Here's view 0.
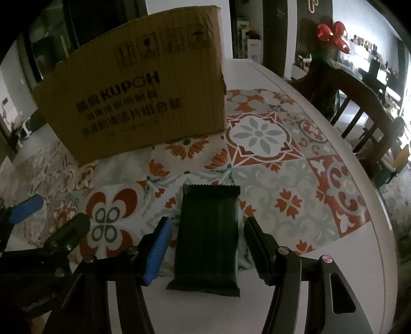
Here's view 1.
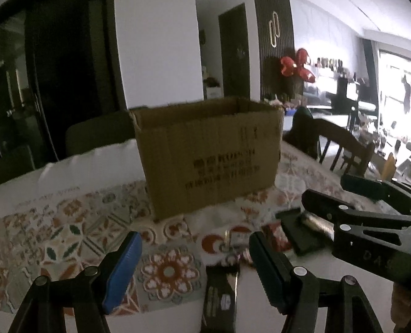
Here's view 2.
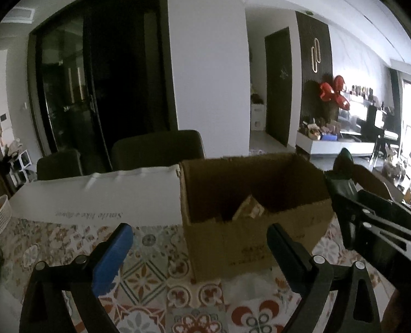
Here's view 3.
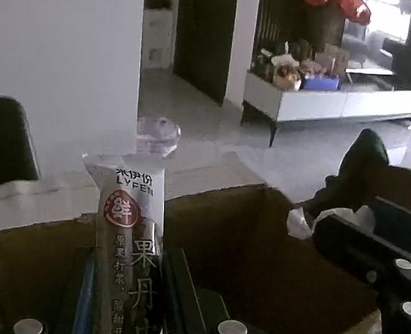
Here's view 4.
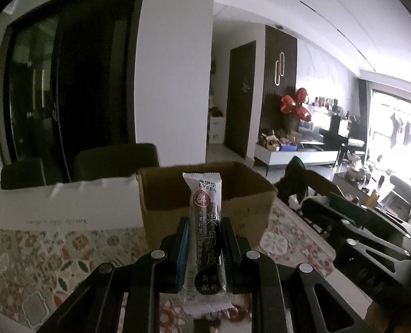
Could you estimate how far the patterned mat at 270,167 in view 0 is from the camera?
15.7 centimeters

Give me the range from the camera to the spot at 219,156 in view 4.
309.2 centimeters

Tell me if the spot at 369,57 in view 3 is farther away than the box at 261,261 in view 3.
Yep

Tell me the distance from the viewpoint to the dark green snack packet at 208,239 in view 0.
11.2 centimeters

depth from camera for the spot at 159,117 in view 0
15.9 centimeters

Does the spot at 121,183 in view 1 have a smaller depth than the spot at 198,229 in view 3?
Nope

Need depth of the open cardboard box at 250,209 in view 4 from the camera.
28.2 centimeters

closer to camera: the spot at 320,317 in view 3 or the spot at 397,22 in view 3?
The spot at 320,317 in view 3

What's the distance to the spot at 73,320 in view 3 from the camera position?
7.6 centimeters

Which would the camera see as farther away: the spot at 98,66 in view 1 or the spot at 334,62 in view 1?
The spot at 334,62 in view 1

